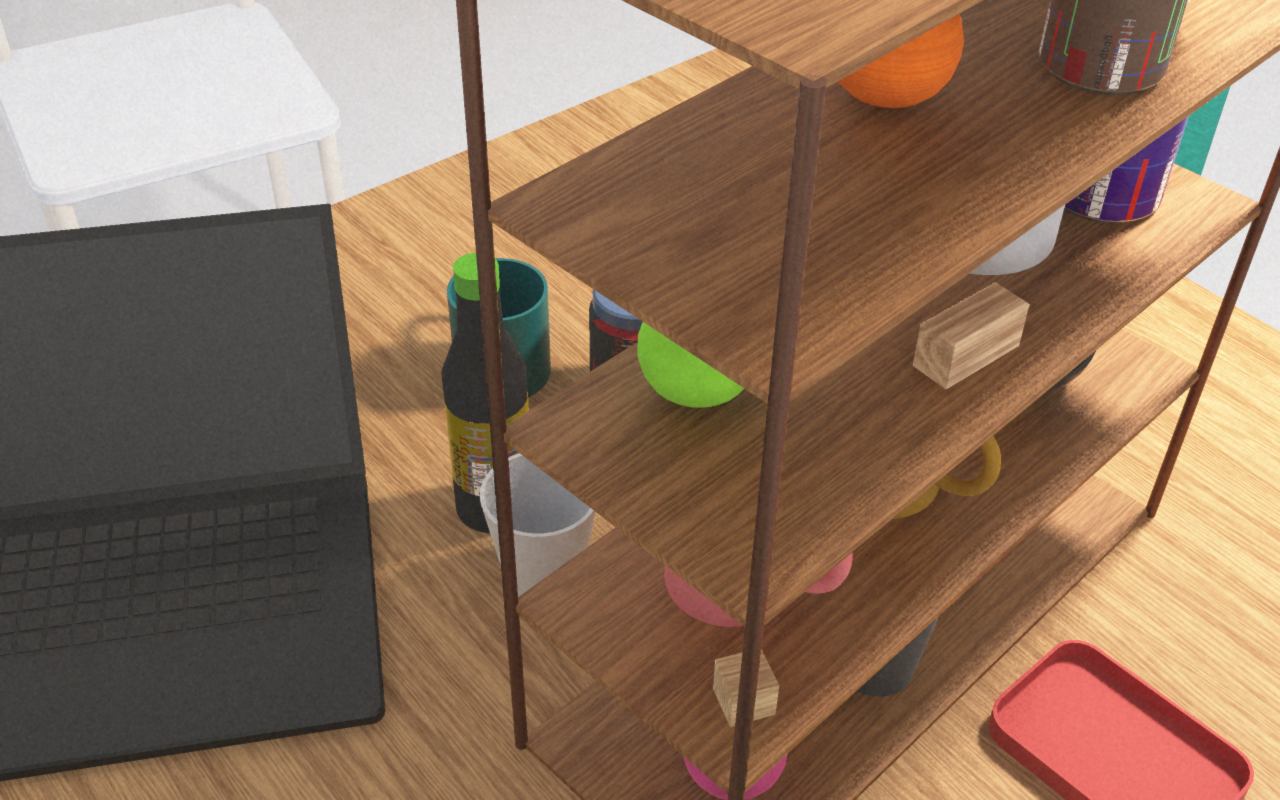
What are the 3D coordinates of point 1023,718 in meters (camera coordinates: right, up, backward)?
(0.259, -0.215, -0.969)

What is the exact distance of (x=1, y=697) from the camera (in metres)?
0.959

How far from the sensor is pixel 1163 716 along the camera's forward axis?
97.1cm

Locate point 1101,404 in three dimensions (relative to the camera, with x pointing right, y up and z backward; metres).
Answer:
(0.317, -0.003, -0.986)

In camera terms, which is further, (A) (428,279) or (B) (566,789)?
(A) (428,279)

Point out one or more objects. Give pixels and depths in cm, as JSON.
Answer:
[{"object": "tray", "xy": [1111, 734], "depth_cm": 96.0}]

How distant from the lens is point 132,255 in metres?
1.064

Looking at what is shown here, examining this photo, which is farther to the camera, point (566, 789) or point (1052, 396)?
point (1052, 396)

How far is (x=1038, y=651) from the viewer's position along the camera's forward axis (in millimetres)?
1014

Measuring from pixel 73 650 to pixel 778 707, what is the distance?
503 millimetres

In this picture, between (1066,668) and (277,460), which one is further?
(277,460)

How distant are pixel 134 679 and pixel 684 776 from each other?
1.236 feet

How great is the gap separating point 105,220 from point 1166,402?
2186 millimetres

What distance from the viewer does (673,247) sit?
63.8 cm

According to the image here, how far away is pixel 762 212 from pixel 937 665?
45.9 cm

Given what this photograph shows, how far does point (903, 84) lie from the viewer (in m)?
0.693

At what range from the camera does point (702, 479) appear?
731 mm

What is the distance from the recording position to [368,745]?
95.0 cm
